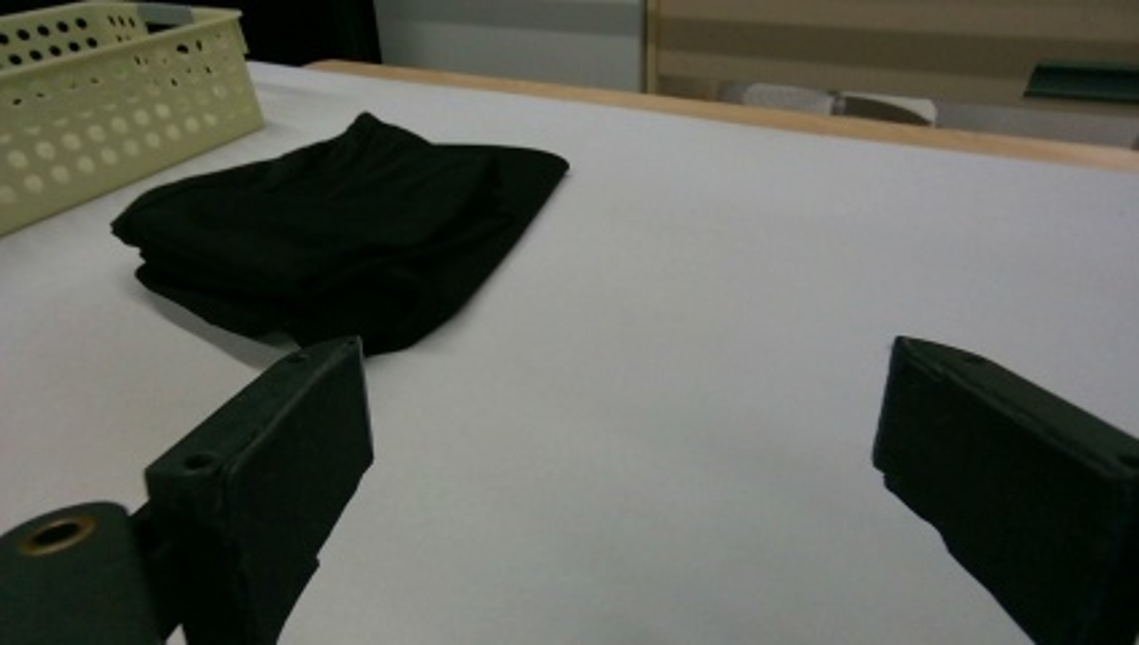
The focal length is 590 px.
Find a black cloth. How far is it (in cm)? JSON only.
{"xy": [334, 235], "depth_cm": 25.5}
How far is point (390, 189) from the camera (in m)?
0.31
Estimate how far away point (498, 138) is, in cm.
41.9
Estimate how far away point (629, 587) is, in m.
0.16
